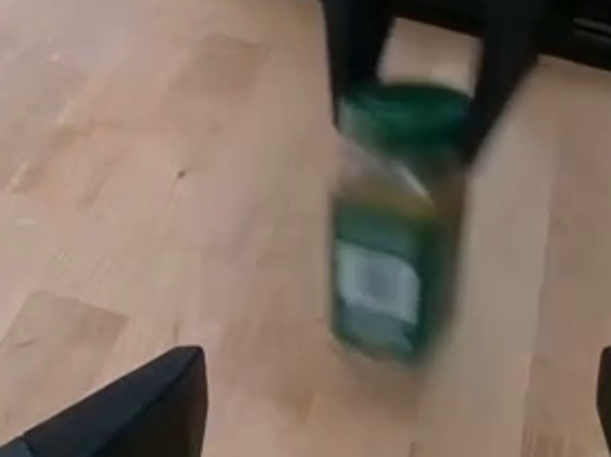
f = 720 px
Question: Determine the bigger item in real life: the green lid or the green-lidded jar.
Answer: green-lidded jar

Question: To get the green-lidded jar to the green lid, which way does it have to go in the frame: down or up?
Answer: up

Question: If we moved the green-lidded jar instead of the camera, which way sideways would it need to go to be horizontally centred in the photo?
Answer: left

